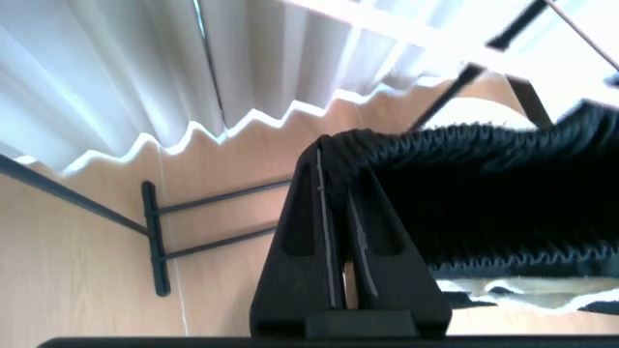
Quick one: depth of the spot at (75, 251) in millimetres? Just the number.

1070

Compute the norm of the vector from the spot at (75, 251) to the spot at (428, 60). Use millimetres. Just the number.

1433

The spot at (428, 60) is how far from the camera in millimetres? Just the number.

1172

What's the z-distance of the spot at (18, 30) from the camera in millimetres? Just the number.

682

How far off is the spot at (182, 295) from whoever took this picture in millimetres? Just the number.

1068

how far away is the spot at (217, 153) from the camera in this shot
Use millimetres. Just the number.

1262

What distance separates the spot at (59, 317) from the camera in millimetres? Just the number.

995

What's the range from the camera to the spot at (229, 113) in millimetres? Just the number.

1169

